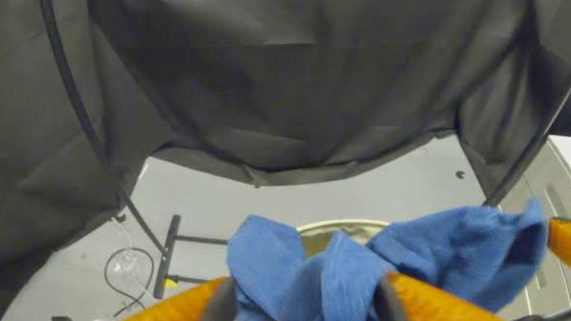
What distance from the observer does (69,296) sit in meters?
0.851

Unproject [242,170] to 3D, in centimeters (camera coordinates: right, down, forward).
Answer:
(-17.1, 4.9, 124.9)

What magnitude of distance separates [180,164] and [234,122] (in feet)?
1.093

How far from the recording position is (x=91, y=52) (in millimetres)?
797

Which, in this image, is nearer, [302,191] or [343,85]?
[343,85]

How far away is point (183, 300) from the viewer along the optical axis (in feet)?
0.393

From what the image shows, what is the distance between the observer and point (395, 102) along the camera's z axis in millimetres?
1111

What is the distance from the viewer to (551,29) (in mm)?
730

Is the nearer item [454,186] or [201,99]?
[201,99]

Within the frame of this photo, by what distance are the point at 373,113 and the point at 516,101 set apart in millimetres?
678

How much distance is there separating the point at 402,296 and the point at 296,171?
1142 mm

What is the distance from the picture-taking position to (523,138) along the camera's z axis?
3.482ft

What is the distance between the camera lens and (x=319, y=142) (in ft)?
3.870

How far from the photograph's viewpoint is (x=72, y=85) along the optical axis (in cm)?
39.5

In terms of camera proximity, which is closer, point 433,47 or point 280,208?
point 433,47

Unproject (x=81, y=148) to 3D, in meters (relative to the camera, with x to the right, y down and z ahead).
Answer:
(-0.697, -0.025, 0.908)

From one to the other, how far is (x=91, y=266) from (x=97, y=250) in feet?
0.267
